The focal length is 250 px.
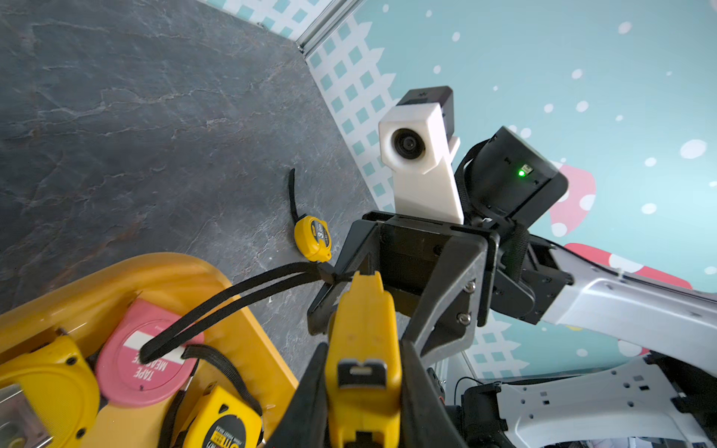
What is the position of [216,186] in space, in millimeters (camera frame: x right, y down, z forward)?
(-170, -34, 291)

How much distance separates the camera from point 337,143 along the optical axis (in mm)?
576

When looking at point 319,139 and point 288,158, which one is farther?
point 319,139

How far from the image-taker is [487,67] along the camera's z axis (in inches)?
20.54

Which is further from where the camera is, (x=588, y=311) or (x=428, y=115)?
(x=588, y=311)

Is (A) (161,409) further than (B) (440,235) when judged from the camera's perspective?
Yes

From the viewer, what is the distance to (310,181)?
1.443 ft

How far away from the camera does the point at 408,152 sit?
0.498ft

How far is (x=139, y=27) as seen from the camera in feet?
0.934

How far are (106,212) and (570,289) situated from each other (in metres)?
0.420

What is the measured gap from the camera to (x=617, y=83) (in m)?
0.455

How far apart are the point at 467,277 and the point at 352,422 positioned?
95mm

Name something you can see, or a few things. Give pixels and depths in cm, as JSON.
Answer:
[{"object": "yellow tape measure", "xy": [362, 368], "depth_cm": 6.6}, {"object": "round pink tape measure", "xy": [129, 379], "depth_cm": 16.4}]

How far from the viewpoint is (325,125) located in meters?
0.556

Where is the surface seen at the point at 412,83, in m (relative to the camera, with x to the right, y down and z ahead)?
(0.116, -0.291, 0.584)

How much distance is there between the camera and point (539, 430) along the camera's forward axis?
344 millimetres

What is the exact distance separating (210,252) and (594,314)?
396mm

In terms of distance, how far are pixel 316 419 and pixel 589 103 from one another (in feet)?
2.157
